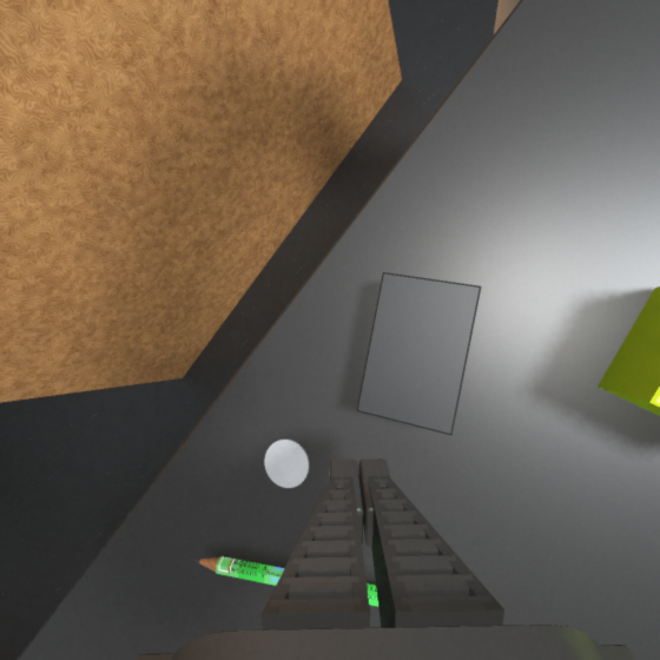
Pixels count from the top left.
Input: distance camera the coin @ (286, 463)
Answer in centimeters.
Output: 20.1cm
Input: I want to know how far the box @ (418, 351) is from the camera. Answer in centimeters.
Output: 16.3cm
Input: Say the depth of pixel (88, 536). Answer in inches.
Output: 41.2in
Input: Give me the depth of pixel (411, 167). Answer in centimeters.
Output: 18.9cm
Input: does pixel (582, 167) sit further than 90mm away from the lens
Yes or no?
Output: yes
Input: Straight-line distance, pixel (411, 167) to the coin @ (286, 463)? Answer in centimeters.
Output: 16.2cm
